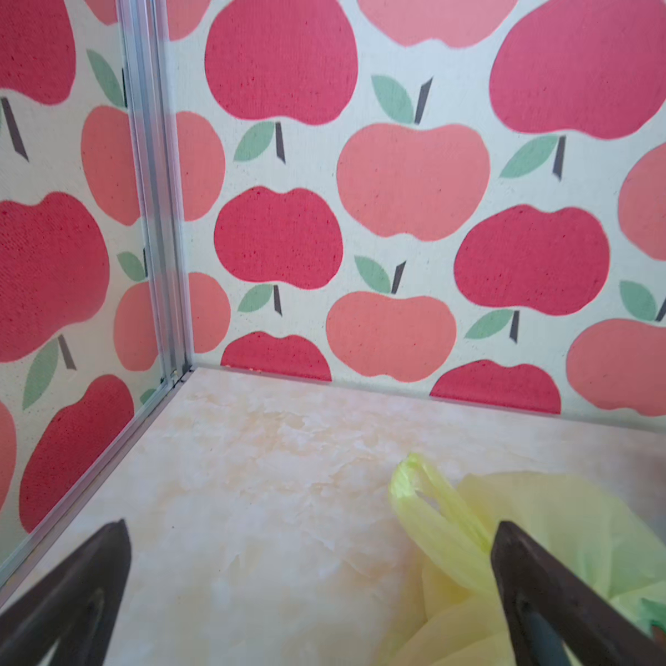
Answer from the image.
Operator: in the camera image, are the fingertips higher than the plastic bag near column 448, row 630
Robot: Yes.
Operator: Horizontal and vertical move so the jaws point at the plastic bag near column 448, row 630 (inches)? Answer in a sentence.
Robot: Getting the TCP in line with the plastic bag takes 2.9 inches right and 5.2 inches down.
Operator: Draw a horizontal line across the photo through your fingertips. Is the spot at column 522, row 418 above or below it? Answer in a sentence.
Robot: In the photo, the spot at column 522, row 418 is above the fingertips.
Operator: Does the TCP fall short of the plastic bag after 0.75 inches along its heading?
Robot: yes
